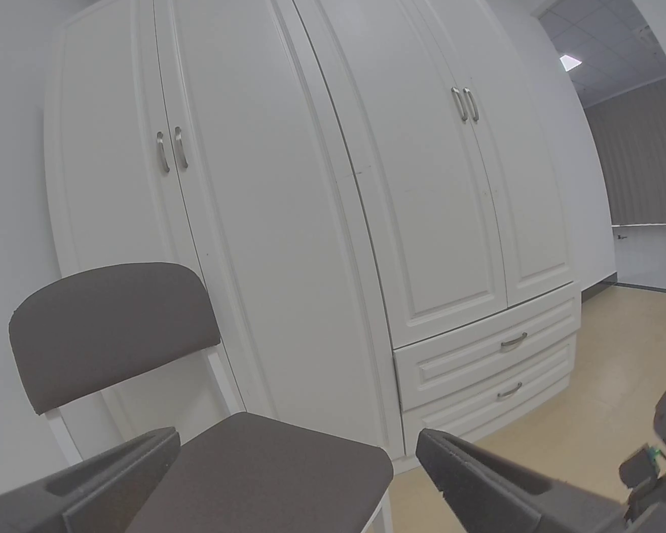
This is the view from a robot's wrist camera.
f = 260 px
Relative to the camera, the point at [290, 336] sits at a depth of 23.3 in.
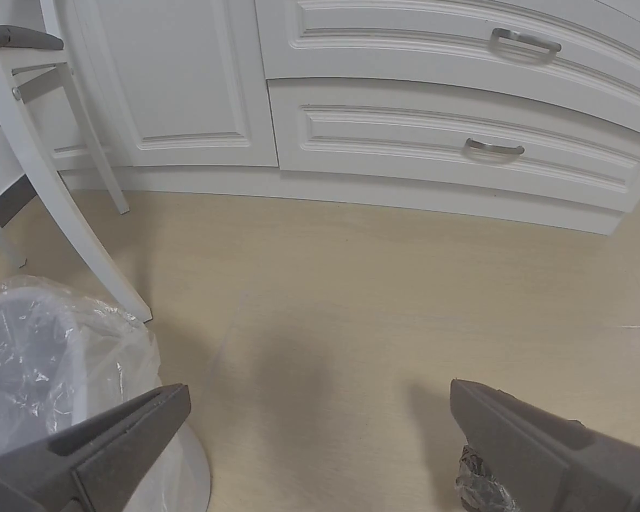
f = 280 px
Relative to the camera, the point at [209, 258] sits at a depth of 20.0 in.
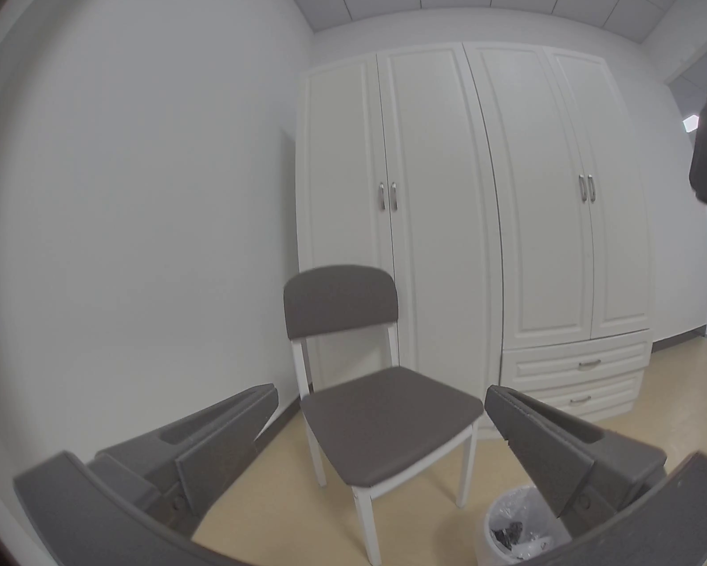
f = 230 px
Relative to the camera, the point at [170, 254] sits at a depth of 24.2 in.
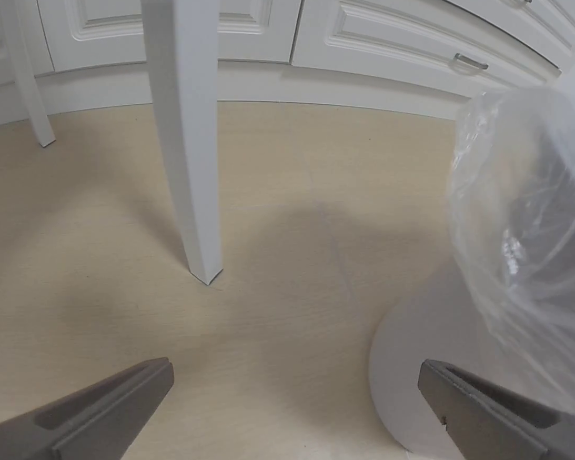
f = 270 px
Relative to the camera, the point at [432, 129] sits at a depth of 22.5 in.
